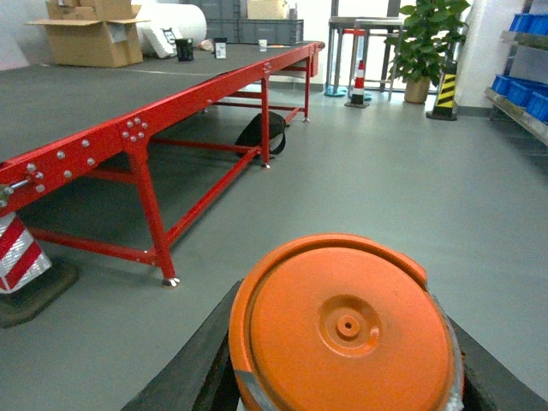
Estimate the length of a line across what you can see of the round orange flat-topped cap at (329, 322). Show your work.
Actual size: about 4.2 cm
Opposite edges: (231, 322), (445, 322)
Size in the image = 445 - 231 = 214 px
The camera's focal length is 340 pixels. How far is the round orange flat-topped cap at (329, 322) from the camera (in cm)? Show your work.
Depth = focal length * actual size / size in the image = 340 * 4.2 / 214 = 6.7 cm
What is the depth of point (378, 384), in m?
0.06
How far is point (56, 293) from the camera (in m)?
1.49
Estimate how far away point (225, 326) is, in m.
0.06
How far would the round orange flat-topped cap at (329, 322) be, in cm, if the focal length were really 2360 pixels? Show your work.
Depth = focal length * actual size / size in the image = 2360 * 4.2 / 214 = 46.3 cm
